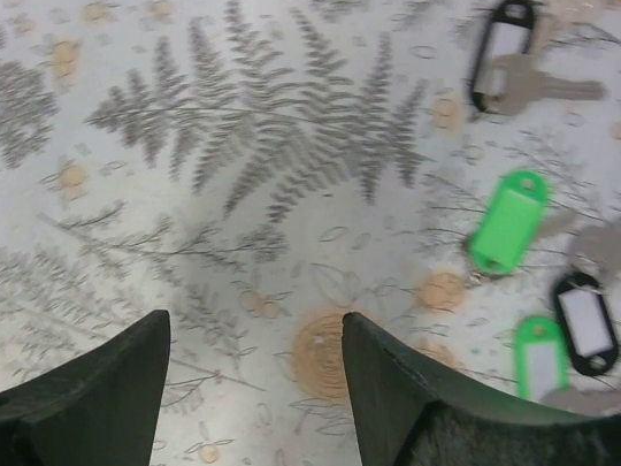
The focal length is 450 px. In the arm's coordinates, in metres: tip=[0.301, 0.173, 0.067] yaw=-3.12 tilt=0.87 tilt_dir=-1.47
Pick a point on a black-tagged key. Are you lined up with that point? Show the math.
Black-tagged key: pixel (500, 55)
Spot straight below the gripper: (268, 306)
Offset right in the image: about 0.101 m
Offset up in the image: about 0.110 m
Image right, in the arm's axes = (cos(yaw), sin(yaw)) = (cos(-3.12), sin(-3.12)) = (-1.000, -0.022)
Image up, in the arm's axes = (-sin(yaw), cos(yaw)) = (0.022, -1.000)
Move = offset right * image right + offset up * image up = 0.101 * (-1.000, -0.022) + 0.110 * (0.022, -1.000) = (-0.099, -0.112) m
Goal = tip + move = (0.301, 0.173) + (-0.099, -0.112) = (0.202, 0.061) m
Length of the move = sqrt((-0.099)^2 + (-0.112)^2) = 0.149 m
Lined up (within 0.02 m)? 0.149 >= 0.02, so no
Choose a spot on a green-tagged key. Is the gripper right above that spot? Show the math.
Green-tagged key: pixel (507, 222)
Spot straight below the gripper: (268, 306)
Offset right in the image: about 0.107 m
Offset up in the image: about 0.038 m
Image right, in the arm's axes = (cos(yaw), sin(yaw)) = (cos(-3.12), sin(-3.12)) = (-1.000, -0.022)
Image up, in the arm's axes = (-sin(yaw), cos(yaw)) = (0.022, -1.000)
Move = offset right * image right + offset up * image up = 0.107 * (-1.000, -0.022) + 0.038 * (0.022, -1.000) = (-0.106, -0.040) m
Goal = tip + move = (0.301, 0.173) + (-0.106, -0.040) = (0.195, 0.133) m
Length of the move = sqrt((-0.106)^2 + (-0.040)^2) = 0.113 m
Lined up (within 0.02 m)? 0.113 >= 0.02, so no
